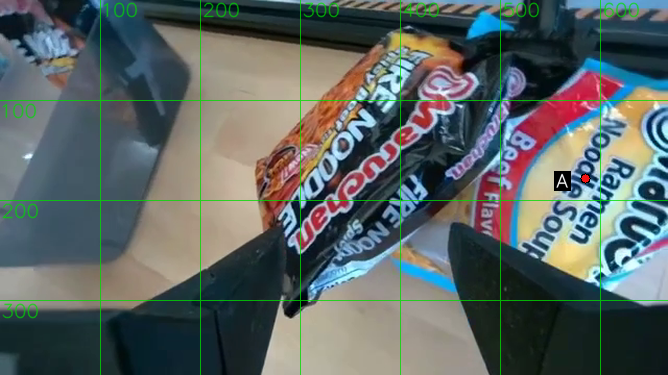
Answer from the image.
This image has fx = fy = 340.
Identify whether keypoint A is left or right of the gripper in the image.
It's right for keypoint A.
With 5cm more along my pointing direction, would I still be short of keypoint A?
no
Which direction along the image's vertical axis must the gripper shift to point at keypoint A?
Needs to go up.
